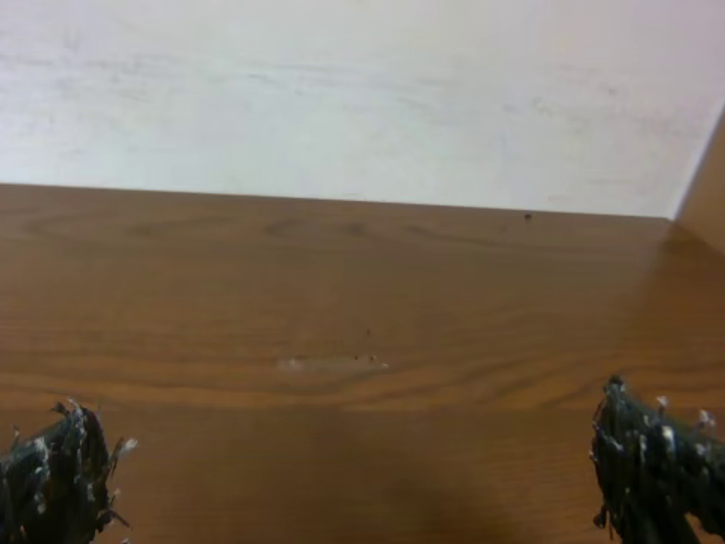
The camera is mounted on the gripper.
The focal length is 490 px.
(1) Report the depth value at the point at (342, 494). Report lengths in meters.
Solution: ~0.269 meters.
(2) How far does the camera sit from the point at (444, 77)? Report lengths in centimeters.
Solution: ~56.0 centimeters.
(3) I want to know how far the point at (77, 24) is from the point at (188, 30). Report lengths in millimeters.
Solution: ~109 millimeters.
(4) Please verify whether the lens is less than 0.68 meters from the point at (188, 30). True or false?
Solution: True.
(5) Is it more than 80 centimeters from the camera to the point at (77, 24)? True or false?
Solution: False.
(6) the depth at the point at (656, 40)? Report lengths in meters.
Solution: ~0.584 meters.
